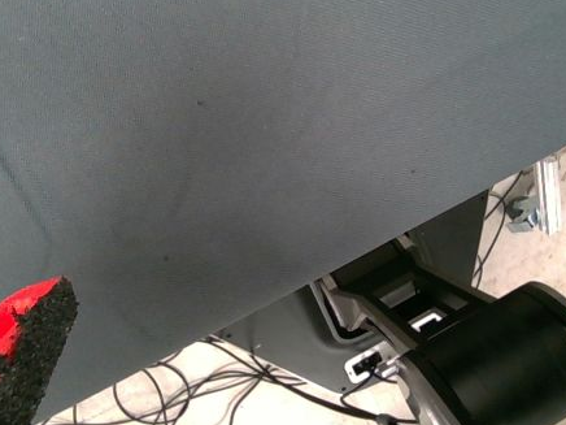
Of the two, the surface at (438, 274) and the surface at (21, 334), the farther is the surface at (438, 274).
The surface at (221, 307) sits 8.3 inches from the camera.
Measured from the camera, the closer of the surface at (53, 161) and the surface at (299, 202) is the surface at (53, 161).
The surface at (21, 334) lies at a distance from the surface at (53, 161) of about 4.2 inches.
